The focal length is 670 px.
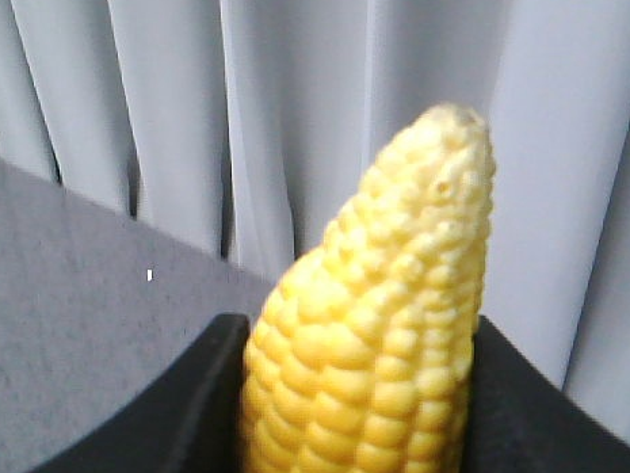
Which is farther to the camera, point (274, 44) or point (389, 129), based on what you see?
point (274, 44)

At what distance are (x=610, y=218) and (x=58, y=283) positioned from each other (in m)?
0.477

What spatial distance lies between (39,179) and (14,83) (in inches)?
4.56

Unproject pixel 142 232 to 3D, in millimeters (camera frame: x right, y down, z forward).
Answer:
(-175, -5, 696)

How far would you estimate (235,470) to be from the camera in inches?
4.17

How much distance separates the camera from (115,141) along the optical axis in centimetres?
69.5

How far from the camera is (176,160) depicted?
0.634m

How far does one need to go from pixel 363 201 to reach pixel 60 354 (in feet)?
1.685

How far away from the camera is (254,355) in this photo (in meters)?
0.106

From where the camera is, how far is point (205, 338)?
0.347 ft

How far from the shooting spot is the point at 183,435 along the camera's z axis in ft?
0.262

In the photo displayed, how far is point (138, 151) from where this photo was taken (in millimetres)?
658

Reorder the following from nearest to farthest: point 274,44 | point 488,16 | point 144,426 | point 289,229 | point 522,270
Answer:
point 144,426, point 488,16, point 522,270, point 274,44, point 289,229

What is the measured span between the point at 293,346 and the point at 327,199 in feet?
1.581

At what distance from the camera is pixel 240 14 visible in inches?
19.16

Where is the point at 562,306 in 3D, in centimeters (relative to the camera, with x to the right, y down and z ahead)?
(16.9, 4.8, 45.1)

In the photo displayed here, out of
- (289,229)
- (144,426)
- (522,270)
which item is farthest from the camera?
(289,229)

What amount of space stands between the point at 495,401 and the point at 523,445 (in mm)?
13

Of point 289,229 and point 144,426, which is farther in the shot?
point 289,229

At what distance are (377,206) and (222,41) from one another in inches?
19.33

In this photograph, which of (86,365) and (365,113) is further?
(86,365)

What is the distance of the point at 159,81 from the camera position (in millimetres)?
589

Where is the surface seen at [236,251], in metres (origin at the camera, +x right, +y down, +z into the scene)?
(-0.077, 0.014, 0.667)
